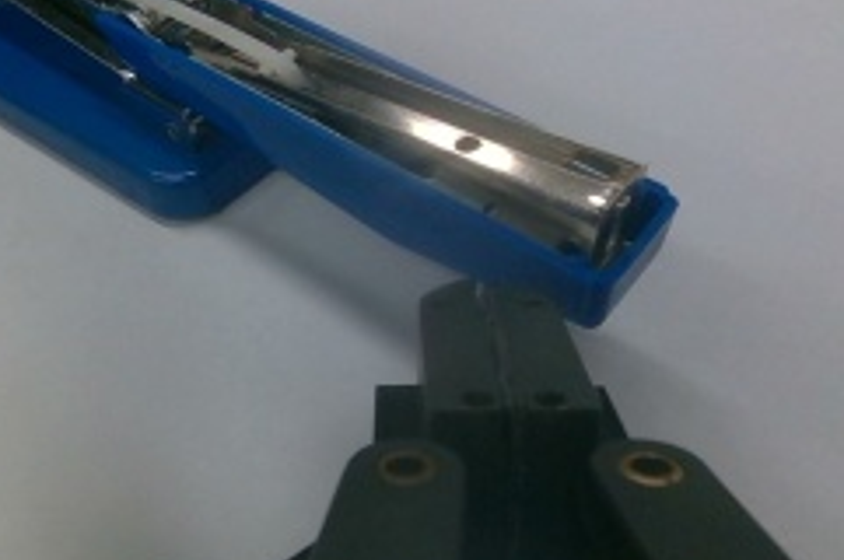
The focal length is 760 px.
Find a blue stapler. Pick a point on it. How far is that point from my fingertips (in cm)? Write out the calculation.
Where the fingertips would meet: at (472, 341), depth ≈ 11.2 cm
Blue stapler: at (183, 89), depth ≈ 14.7 cm
Ahead = object depth - fingertip depth = 14.7 - 11.2 = 3.5 cm
Right of the fingertips ≈ -5.3 cm
Down from the fingertips ≈ -4.7 cm
Straight-line distance = sqrt(ahead^2 + right^2 + down^2) = sqrt(3.5^2 + (-5.3)^2 + (-4.7)^2) = 7.9 cm
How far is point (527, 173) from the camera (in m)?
0.112
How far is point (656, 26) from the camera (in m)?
0.206
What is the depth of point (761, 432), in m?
0.131
